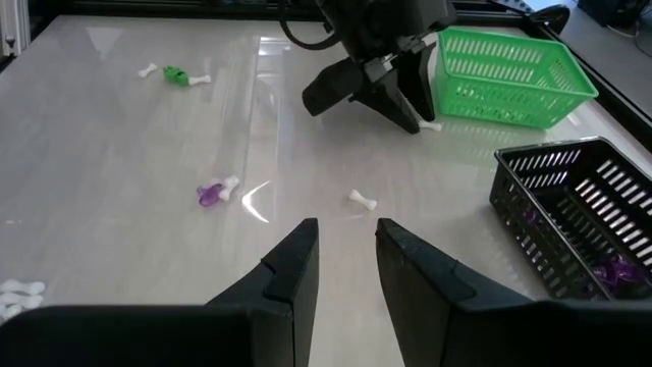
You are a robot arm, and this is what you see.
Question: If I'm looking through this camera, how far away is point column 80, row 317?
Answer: Close to 3.4 cm.

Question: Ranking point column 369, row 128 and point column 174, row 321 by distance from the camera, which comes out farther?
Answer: That would be point column 369, row 128.

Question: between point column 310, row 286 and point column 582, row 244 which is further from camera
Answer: That would be point column 582, row 244.

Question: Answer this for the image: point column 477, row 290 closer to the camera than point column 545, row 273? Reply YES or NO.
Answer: YES

